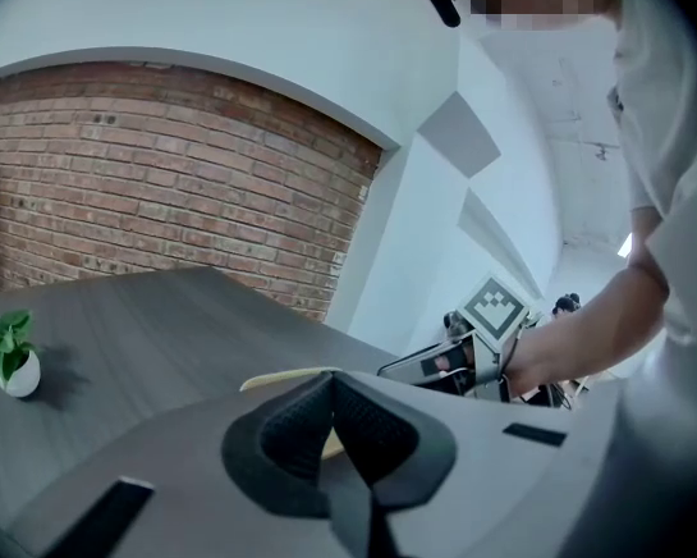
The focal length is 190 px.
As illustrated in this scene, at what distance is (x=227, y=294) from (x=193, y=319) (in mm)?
156

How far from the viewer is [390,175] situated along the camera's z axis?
70.6 cm

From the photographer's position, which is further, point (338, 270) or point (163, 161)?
point (338, 270)

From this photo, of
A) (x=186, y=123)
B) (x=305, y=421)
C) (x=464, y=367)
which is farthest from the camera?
(x=186, y=123)

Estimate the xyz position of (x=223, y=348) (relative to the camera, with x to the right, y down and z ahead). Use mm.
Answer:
(-211, 121, 276)

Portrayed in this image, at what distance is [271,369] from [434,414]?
0.955 feet

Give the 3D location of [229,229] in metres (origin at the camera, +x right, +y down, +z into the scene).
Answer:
(-0.424, -0.178, 0.599)

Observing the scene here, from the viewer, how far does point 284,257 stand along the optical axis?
735mm

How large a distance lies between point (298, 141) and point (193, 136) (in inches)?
14.78

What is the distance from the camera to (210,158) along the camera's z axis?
486 mm

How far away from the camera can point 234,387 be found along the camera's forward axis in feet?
0.718

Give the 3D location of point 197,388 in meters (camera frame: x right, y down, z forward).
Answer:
(-0.194, 0.146, 0.187)

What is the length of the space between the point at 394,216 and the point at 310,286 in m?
0.452

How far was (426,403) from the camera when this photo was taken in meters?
0.069

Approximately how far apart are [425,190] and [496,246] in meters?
1.351

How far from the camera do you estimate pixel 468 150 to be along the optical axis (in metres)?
0.677

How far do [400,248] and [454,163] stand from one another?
48.8 centimetres

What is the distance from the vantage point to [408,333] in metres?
0.943

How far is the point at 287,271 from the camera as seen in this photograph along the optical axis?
2.496 feet

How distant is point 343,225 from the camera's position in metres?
0.816

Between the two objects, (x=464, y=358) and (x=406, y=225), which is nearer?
(x=464, y=358)

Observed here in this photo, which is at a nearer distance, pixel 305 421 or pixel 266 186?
pixel 305 421

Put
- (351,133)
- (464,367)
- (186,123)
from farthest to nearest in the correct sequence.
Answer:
(351,133) > (186,123) > (464,367)
